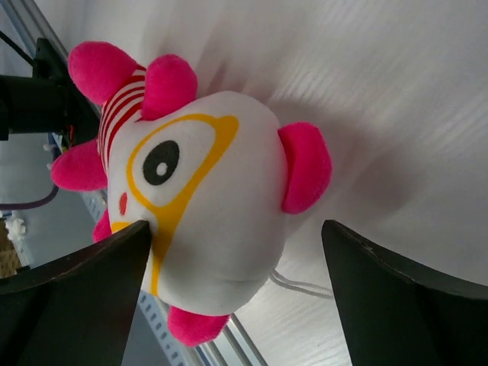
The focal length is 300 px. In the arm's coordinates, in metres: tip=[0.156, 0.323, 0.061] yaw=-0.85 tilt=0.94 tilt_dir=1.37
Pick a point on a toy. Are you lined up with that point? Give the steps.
Toy: at (207, 168)
Where the gripper would land, going straight down: (236, 226)
Offset right in the picture ≈ 0.004 m
Offset up in the picture ≈ 0.031 m
Picture right, in the arm's axes = (cos(yaw), sin(yaw)) = (cos(-0.85), sin(-0.85)) = (0.660, -0.751)
Picture up, in the arm's axes = (-sin(yaw), cos(yaw)) = (0.751, 0.660)
Move = offset right × picture right + offset up × picture up = 0.004 × (0.660, -0.751) + 0.031 × (0.751, 0.660) = (0.026, 0.017) m
Goal = tip + move = (0.156, 0.323) + (0.026, 0.017) = (0.182, 0.340) m
Distance to move = √(0.026² + 0.017²) = 0.031 m
Lined up (within 0.02 m)? 0.031 ≥ 0.02, so no
